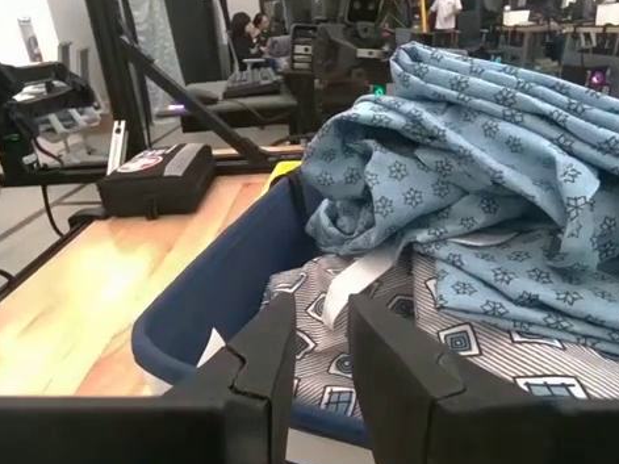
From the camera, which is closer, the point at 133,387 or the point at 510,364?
the point at 510,364

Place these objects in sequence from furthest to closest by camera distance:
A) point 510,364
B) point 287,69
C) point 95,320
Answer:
1. point 287,69
2. point 95,320
3. point 510,364

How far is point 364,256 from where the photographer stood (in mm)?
240

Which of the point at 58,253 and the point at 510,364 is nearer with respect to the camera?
the point at 510,364

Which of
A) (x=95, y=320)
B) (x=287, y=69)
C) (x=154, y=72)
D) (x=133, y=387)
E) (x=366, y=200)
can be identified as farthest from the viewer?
(x=287, y=69)

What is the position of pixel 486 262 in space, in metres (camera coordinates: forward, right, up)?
(0.188, 0.076, -0.013)

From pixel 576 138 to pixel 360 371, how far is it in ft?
0.45

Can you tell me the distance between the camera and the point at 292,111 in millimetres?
1063

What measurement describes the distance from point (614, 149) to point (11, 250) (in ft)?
2.06

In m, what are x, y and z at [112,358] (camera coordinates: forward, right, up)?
(0.338, -0.161, -0.103)

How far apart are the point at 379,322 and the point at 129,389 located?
280 millimetres

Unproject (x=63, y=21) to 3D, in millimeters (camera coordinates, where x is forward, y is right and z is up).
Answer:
(3808, -2272, 1944)

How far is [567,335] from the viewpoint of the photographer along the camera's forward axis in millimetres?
166

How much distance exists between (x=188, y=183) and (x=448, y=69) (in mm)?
445

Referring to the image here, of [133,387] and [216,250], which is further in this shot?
[133,387]

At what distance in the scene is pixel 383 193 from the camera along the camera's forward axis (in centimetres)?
20.5

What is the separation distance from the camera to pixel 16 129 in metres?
0.74

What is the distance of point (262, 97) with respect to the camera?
1.10m

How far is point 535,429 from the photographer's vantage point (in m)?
0.04

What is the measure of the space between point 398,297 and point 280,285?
6.8 cm

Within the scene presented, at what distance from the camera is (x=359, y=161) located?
23.0 cm

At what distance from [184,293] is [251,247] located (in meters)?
0.07

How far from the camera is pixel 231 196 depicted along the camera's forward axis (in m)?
0.66
